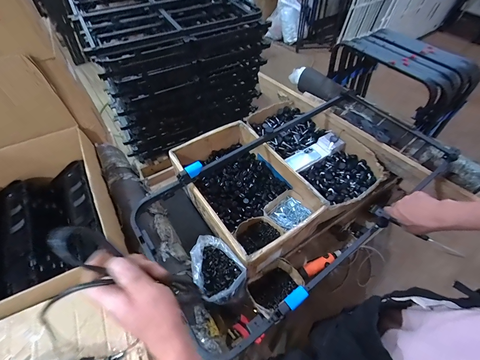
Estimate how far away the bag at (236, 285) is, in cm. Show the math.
Edge pixels: (218, 238), (218, 304)
Actual size ~ 19.3 cm
Size in the image = 304 - 238 = 66 px
Focal length ~ 240 px
Distance from the camera = focal length * actual size / size in the image = 240 * 19.3 / 66 = 70.2 cm
